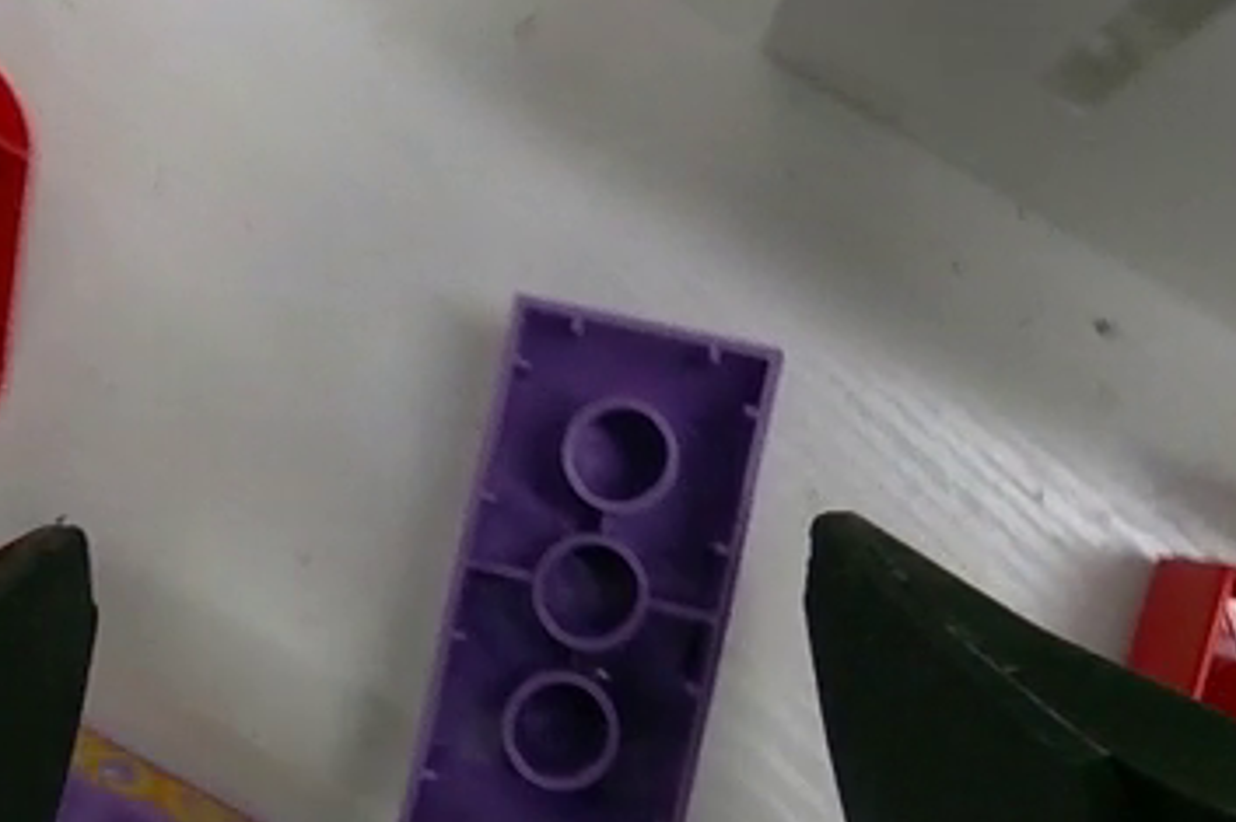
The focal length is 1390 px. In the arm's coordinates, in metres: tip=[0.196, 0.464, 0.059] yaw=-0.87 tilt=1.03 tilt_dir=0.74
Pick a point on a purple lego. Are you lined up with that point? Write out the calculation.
Purple lego: at (586, 606)
Going straight down, the gripper lands at: (457, 550)
Offset right in the picture ≈ 0.014 m
Offset up in the picture ≈ -0.007 m
Picture right, in the arm's axes = (cos(yaw), sin(yaw)) = (cos(-0.87), sin(-0.87)) = (0.645, -0.764)
Picture up, in the arm's axes = (-sin(yaw), cos(yaw)) = (0.764, 0.645)
Move = offset right · picture right + offset up · picture up = 0.014 · (0.645, -0.764) + (-0.007) · (0.764, 0.645) = (0.004, -0.015) m
Goal = tip + move = (0.196, 0.464) + (0.004, -0.015) = (0.200, 0.449) m
Distance to move = √(0.004² + (-0.015)²) = 0.016 m
Lined up (within 0.02 m)? 0.016 < 0.02, so yes
